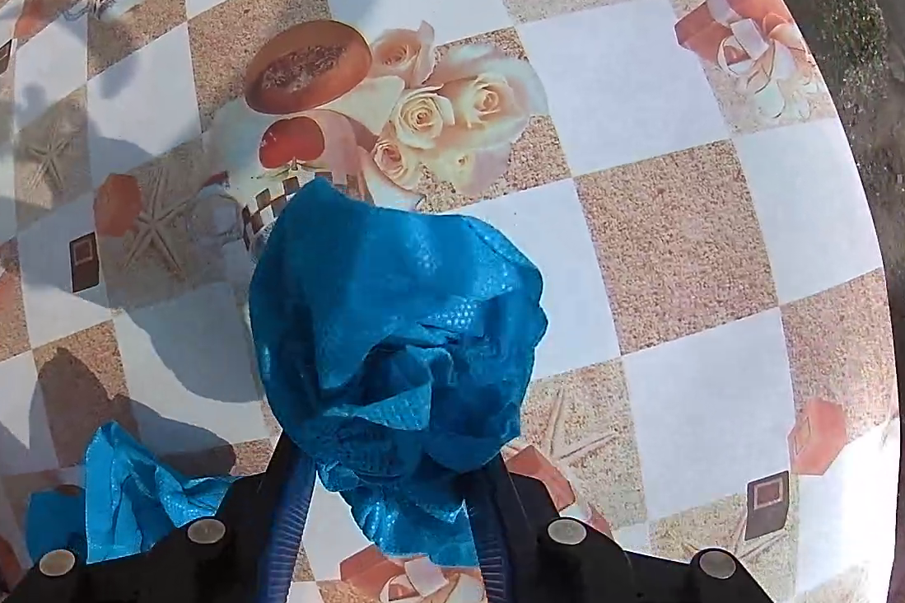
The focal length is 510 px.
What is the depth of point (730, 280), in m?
0.15
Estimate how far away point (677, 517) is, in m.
0.15
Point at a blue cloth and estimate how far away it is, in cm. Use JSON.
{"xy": [398, 330], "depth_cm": 8.6}
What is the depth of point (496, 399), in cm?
9.3
